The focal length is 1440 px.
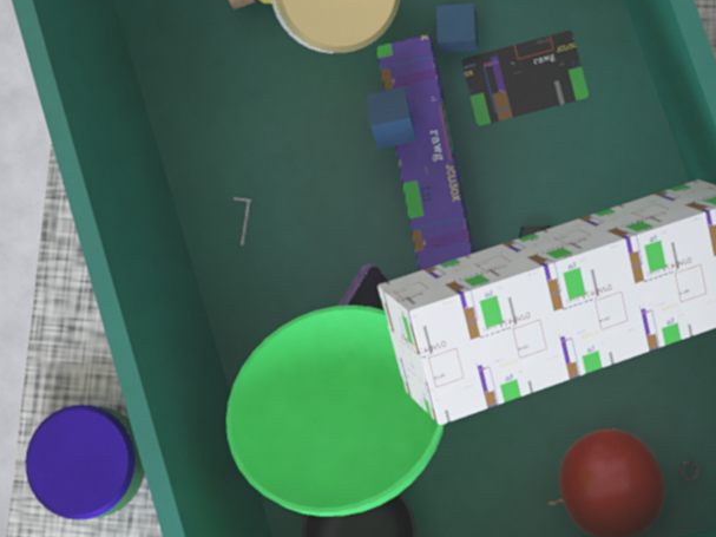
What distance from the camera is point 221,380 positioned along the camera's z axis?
107.6 cm

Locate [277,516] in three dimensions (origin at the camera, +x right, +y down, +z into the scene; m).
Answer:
(-0.060, 0.184, 1.074)

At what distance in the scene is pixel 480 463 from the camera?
105.4cm

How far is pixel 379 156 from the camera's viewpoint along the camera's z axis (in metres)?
1.09

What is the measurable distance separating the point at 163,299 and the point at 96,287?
0.11 metres

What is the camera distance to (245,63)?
3.682 ft

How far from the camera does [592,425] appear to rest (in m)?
1.04

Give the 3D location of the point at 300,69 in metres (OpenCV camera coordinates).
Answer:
(-0.045, -0.154, 1.114)

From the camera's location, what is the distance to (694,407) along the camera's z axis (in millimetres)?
1034

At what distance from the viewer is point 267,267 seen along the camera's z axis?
1099mm

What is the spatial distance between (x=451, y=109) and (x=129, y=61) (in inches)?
9.98

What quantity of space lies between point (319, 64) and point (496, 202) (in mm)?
175

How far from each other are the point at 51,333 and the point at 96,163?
0.23 meters

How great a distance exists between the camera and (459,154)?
1085 millimetres

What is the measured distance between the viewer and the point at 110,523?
1.10m

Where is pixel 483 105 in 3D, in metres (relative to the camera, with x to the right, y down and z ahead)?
(0.094, -0.123, 1.086)
